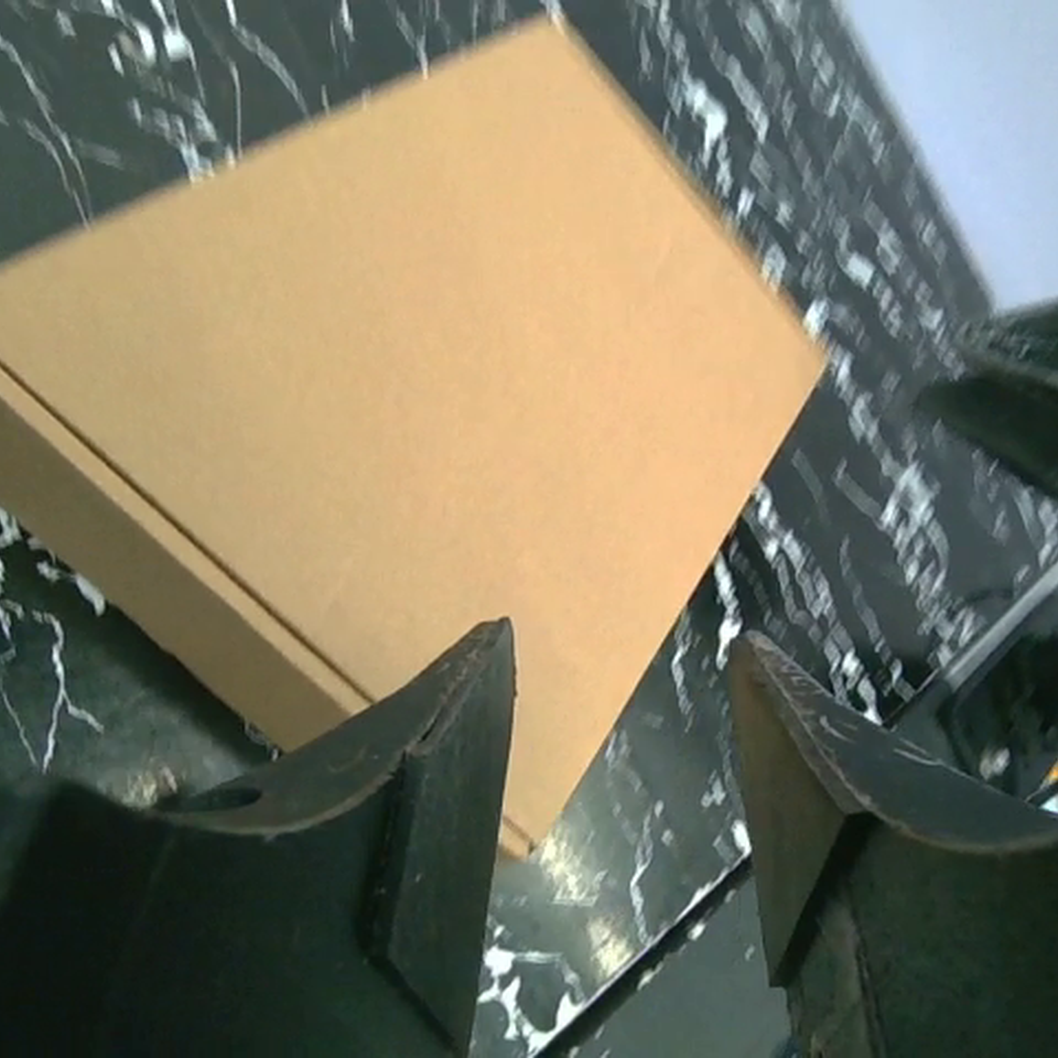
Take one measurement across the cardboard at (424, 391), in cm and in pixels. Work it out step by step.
Actual size: about 17.7 cm
Edge pixels: (185, 186), (677, 607)
Size in pixels = sqrt((677 - 185)^2 + (607 - 186)^2) = 648 px
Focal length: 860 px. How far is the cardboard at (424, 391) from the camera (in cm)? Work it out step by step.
Distance from the camera = focal length * actual size / size in pixels = 860 * 17.7 / 648 = 23.5 cm
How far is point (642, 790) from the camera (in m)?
0.319
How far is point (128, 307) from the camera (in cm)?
19.6
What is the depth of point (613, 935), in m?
0.292
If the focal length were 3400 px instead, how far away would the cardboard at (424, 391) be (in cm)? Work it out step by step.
Distance from the camera = focal length * actual size / size in pixels = 3400 * 17.7 / 648 = 92.9 cm
